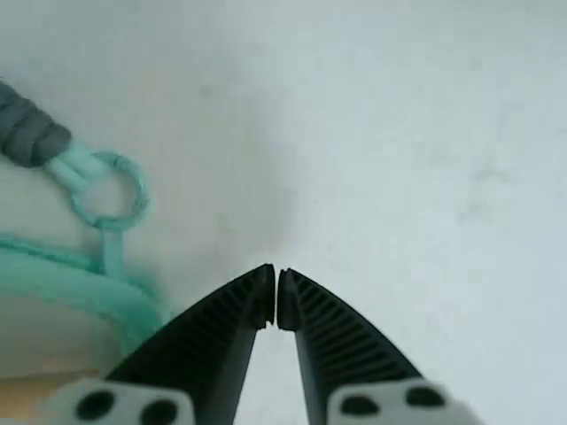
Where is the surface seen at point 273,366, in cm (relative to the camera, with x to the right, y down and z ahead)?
(-0.3, 6.7, 16.9)

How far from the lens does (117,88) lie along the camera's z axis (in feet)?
0.477

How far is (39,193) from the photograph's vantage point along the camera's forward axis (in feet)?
0.472

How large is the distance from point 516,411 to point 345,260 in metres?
0.133

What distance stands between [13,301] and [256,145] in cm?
10.3

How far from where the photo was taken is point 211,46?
5.98 inches

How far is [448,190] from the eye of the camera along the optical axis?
18.9cm

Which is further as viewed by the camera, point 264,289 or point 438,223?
point 438,223

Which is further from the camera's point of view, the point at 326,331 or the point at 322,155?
the point at 322,155

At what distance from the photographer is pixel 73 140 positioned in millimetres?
142

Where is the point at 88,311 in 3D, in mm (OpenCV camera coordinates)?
(-69, 38, 146)

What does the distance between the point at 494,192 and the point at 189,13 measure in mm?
159

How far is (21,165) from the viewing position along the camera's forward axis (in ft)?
0.444

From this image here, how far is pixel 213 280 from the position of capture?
16.2cm

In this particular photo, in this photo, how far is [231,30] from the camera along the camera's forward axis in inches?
6.03

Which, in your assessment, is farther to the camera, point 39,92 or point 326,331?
point 39,92

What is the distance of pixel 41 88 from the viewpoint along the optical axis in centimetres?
13.9

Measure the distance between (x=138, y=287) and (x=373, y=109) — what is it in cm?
12.1

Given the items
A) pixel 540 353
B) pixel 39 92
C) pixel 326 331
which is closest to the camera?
pixel 326 331

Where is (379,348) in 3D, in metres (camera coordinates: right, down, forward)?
(0.023, 0.032, 0.091)

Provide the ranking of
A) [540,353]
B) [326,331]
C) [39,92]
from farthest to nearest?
[540,353] → [39,92] → [326,331]

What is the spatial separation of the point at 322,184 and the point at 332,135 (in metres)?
0.021

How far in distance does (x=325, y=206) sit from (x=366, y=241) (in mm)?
26
